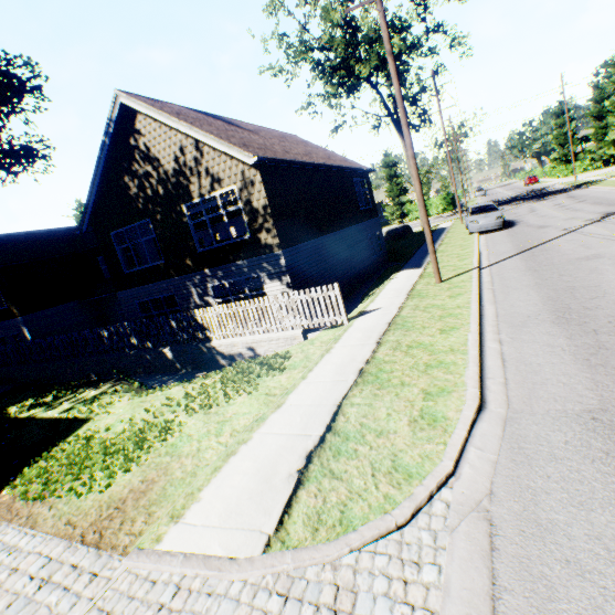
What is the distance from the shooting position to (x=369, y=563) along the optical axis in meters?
3.27

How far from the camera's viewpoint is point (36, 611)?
3870 millimetres

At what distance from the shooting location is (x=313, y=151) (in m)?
21.1

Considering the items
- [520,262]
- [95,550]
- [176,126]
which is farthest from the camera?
[176,126]

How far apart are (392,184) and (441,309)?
44.9 m

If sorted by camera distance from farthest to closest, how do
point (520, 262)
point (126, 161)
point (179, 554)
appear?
point (126, 161), point (520, 262), point (179, 554)

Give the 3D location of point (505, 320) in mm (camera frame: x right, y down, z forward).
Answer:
(4316, 270, 7675)

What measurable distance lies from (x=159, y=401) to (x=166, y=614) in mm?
5976

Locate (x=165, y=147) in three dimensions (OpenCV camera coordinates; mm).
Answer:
(-5845, -6605, 14257)

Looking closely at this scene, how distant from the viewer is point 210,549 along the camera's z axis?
3.86 m

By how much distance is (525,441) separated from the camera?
4.15 metres

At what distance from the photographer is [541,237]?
15.0m

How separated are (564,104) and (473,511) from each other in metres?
50.4

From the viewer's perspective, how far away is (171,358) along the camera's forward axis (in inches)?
557

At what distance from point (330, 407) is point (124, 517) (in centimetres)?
323

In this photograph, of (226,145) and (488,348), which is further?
(226,145)

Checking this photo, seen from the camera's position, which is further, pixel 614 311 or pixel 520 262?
pixel 520 262

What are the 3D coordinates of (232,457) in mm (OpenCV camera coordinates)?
(-1107, 2202, 5366)

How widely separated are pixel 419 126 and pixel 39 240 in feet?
110

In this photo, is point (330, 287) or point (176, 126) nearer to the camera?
point (330, 287)

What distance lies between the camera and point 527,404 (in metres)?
4.81

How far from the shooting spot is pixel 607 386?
4.68 meters

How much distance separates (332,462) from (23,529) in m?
4.60
